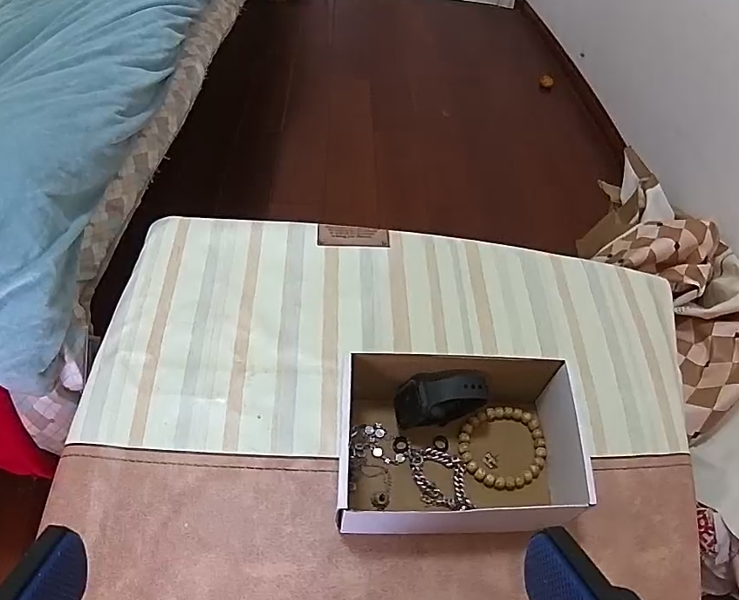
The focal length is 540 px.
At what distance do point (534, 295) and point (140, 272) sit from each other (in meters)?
0.403

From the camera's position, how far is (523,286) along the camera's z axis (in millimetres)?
539

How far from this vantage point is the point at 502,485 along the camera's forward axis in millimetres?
400

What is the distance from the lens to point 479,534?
15.03 inches

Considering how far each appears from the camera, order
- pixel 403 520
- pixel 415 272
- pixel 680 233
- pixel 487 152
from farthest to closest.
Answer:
pixel 487 152 > pixel 680 233 > pixel 415 272 > pixel 403 520

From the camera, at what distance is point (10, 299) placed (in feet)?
1.316

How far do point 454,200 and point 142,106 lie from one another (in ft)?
2.747

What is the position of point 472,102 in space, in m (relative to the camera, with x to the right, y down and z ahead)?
(0.334, -0.628, 1.598)

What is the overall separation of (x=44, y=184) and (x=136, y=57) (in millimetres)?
294

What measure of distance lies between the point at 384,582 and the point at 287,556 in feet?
0.247

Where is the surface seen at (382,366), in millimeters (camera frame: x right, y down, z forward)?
(10, 50, 406)

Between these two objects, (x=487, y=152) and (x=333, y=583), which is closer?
(x=333, y=583)

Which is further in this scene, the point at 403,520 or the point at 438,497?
the point at 438,497

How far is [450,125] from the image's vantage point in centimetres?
150.6

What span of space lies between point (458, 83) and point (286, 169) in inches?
28.76

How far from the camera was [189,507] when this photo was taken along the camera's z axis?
0.375 meters

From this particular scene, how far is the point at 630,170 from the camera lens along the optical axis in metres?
1.039

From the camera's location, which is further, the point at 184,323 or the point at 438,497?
the point at 184,323

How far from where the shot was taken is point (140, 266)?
52.1 centimetres

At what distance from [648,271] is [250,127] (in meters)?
1.086

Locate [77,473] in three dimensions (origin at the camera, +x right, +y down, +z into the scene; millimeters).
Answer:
(-242, 141, 380)

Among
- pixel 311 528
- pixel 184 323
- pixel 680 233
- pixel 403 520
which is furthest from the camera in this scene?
pixel 680 233

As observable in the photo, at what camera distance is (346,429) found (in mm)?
353
